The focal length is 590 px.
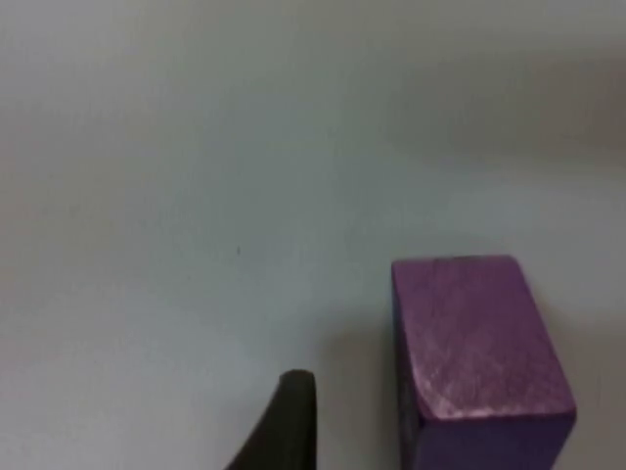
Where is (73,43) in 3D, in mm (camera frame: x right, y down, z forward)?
(-54, -48, 137)

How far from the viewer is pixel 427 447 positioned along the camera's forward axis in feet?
0.348

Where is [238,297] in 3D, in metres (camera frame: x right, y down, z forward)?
(-0.017, 0.010, 0.137)

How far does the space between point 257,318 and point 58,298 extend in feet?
0.148

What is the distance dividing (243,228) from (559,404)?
0.247 feet

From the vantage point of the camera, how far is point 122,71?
13.8 cm

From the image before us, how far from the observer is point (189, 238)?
136 mm

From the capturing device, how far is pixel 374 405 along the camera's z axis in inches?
5.40

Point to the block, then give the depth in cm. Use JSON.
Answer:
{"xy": [479, 356], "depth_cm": 10.9}

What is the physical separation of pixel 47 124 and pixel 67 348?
2.01 inches

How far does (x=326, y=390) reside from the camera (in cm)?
13.7

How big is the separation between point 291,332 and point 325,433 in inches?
0.96

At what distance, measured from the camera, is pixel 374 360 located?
13.8 centimetres

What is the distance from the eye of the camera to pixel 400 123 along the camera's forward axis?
0.454 ft

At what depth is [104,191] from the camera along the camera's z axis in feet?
0.452
